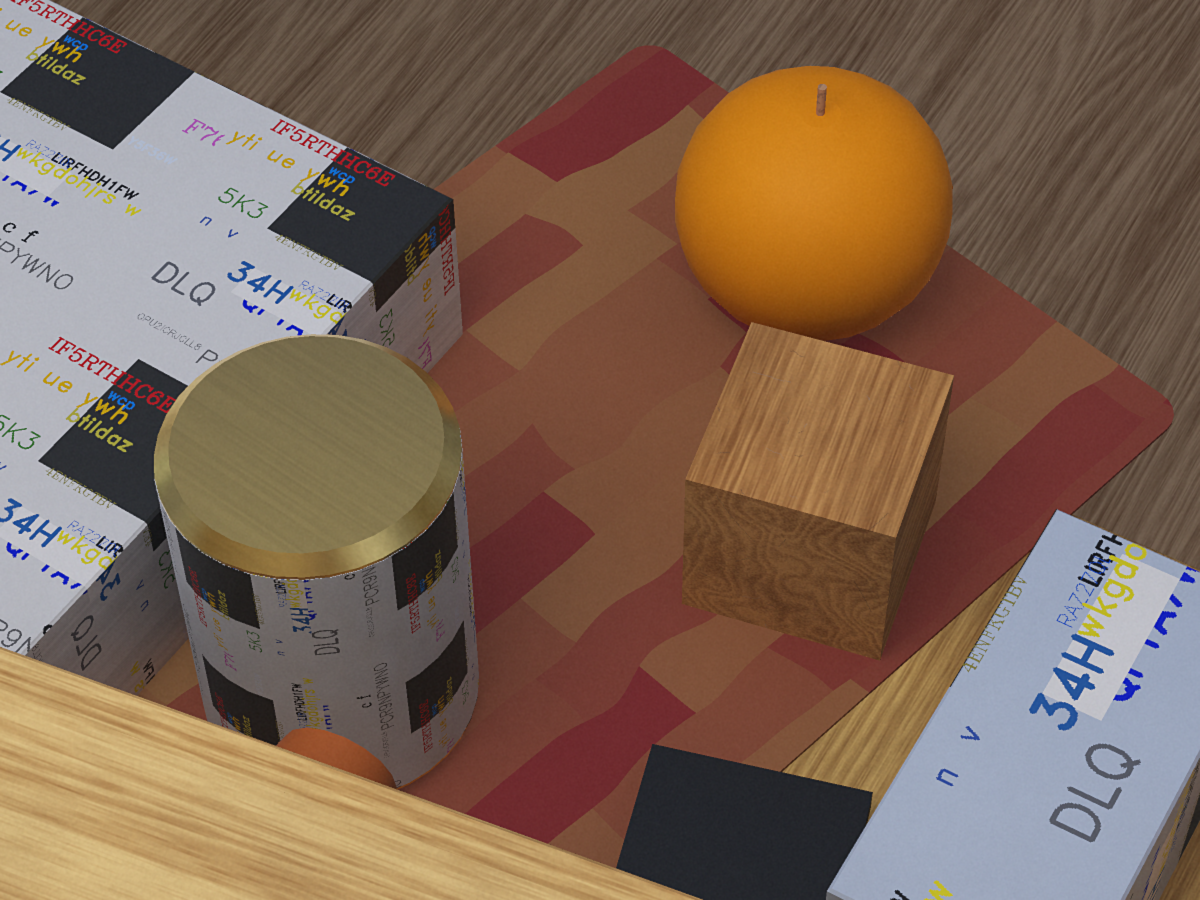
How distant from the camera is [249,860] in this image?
455 mm

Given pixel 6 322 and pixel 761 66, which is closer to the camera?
pixel 6 322

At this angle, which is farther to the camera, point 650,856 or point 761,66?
point 761,66

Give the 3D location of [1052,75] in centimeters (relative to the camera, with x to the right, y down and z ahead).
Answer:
(30.2, -25.0, 188.2)

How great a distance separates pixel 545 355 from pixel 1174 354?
97.3 cm

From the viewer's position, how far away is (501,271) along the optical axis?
0.853 meters

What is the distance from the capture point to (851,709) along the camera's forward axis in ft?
2.485

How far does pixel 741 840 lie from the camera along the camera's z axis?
723 mm

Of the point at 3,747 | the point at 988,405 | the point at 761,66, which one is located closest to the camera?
the point at 3,747

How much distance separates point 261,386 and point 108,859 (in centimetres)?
24.3

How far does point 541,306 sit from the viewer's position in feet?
2.772

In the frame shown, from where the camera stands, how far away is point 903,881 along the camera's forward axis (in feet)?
2.096

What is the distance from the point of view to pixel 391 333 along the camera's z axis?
2.609 ft

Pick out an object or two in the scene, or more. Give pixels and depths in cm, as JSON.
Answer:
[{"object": "can", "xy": [324, 547], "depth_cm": 65.5}]

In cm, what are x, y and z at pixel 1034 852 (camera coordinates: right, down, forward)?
(9.9, 9.2, 64.3)

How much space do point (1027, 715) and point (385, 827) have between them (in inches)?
9.49

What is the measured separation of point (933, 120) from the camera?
1857 millimetres

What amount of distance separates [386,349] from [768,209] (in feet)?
0.458
